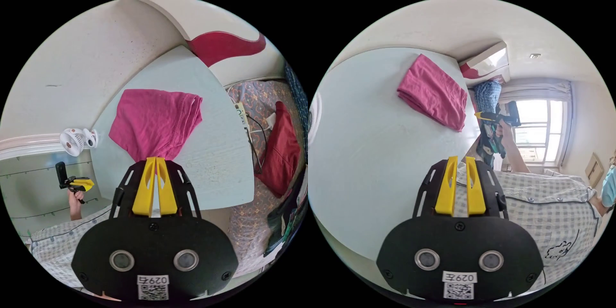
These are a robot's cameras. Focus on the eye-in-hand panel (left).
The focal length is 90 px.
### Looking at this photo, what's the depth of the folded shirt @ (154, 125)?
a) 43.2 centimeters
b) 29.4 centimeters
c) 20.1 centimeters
b

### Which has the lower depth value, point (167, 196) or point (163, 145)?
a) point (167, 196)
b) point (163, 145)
a

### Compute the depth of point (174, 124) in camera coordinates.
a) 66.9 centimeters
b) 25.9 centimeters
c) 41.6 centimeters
b

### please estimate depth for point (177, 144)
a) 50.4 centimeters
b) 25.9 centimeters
b

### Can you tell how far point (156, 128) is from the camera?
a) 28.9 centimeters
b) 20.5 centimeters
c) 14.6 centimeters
a

